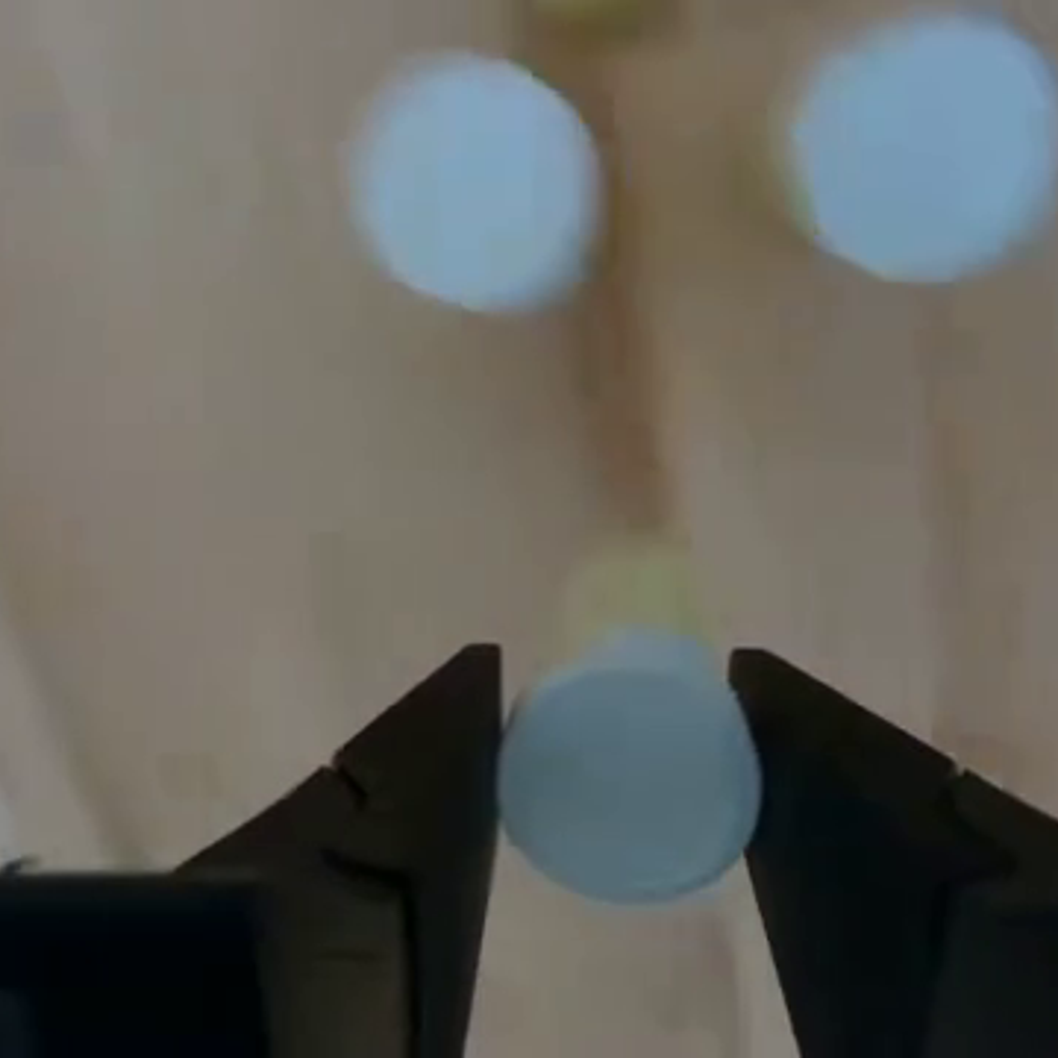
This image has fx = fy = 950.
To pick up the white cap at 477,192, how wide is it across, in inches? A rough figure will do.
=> around 1 inch
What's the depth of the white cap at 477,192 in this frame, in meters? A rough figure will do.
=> around 0.10 meters
